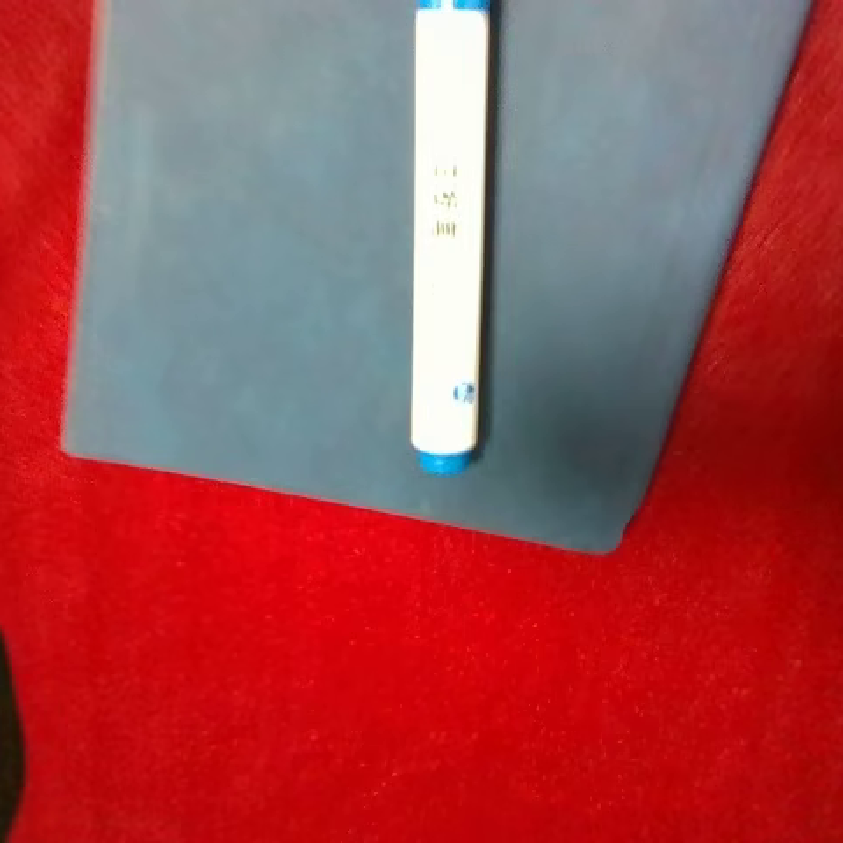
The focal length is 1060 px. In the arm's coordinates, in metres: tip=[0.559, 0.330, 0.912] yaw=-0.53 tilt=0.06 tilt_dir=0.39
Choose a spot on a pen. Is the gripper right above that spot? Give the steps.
Pen: at (452, 244)
Spot straight below the gripper: (403, 337)
Gap right in the picture ~ 0.011 m
Gap up in the picture ~ 0.025 m
Picture right, in the arm's axes = (cos(yaw), sin(yaw)) = (cos(-0.53), sin(-0.53)) = (0.863, -0.506)
Picture up, in the arm's axes = (-sin(yaw), cos(yaw)) = (0.506, 0.863)
Move = gap right * picture right + gap up * picture up = 0.011 * (0.863, -0.506) + 0.025 * (0.506, 0.863) = (0.022, 0.016) m
New position = tip + move = (0.559, 0.330) + (0.022, 0.016) = (0.581, 0.346) m
Distance to move = sqrt(0.022**2 + 0.016**2) = 0.027 m
Lined up (within 0.02 m)? 0.027 >= 0.02, so no
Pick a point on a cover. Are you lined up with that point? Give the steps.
Cover: at (230, 262)
Spot straight below the gripper: (403, 337)
Gap right in the picture ~ -0.042 m
Gap up in the picture ~ 0.018 m
Picture right, in the arm's axes = (cos(yaw), sin(yaw)) = (cos(-0.53), sin(-0.53)) = (0.863, -0.506)
Picture up, in the arm's axes = (-sin(yaw), cos(yaw)) = (0.506, 0.863)
Move = gap right * picture right + gap up * picture up = -0.042 * (0.863, -0.506) + 0.018 * (0.506, 0.863) = (-0.027, 0.037) m
New position = tip + move = (0.559, 0.330) + (-0.027, 0.037) = (0.532, 0.367) m
Distance to move = sqrt((-0.027)**2 + 0.037**2) = 0.046 m
Lined up (within 0.02 m)? 0.046 >= 0.02, so no
